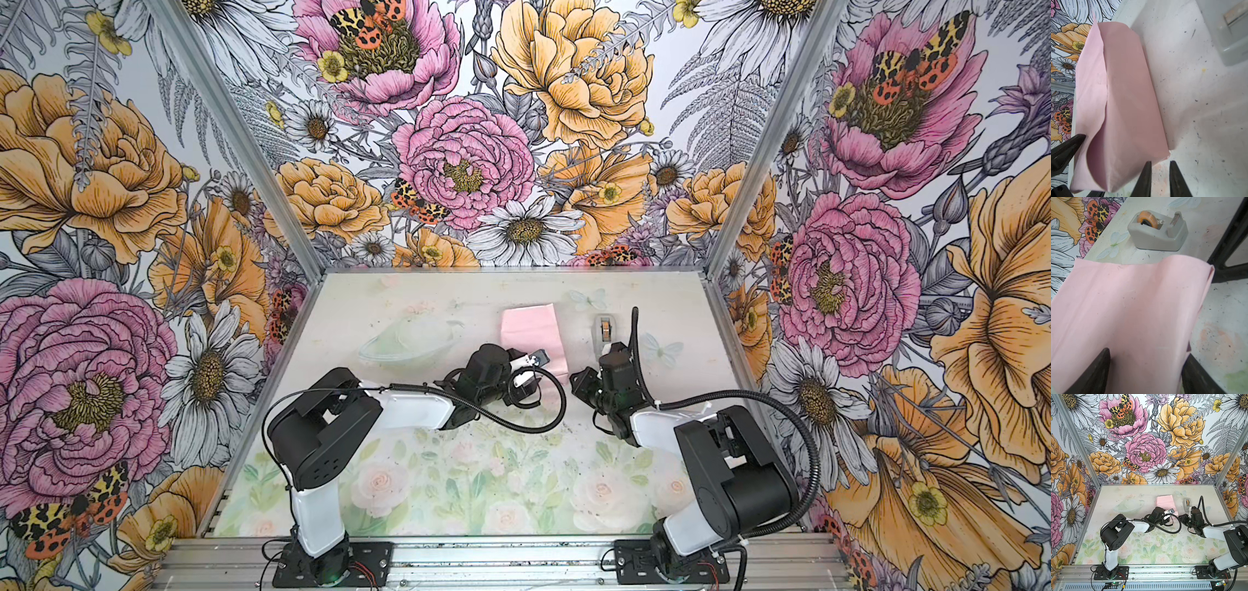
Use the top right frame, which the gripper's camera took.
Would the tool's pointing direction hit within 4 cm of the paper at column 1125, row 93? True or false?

False.

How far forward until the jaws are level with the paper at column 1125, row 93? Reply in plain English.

Approx. 6.2 cm.

